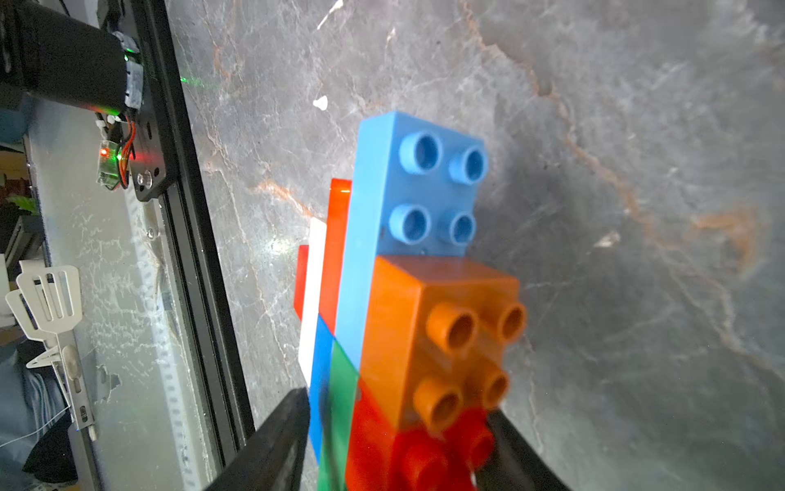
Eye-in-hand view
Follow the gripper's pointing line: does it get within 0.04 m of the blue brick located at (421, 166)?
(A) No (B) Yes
A
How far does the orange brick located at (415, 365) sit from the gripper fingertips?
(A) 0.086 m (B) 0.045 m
B
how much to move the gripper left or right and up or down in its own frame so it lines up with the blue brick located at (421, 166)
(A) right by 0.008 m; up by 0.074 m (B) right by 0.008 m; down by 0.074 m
A
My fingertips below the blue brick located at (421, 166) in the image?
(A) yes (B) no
A
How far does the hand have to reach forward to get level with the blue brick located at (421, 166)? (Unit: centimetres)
0.5 cm
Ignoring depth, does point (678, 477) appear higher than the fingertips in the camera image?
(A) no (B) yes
A
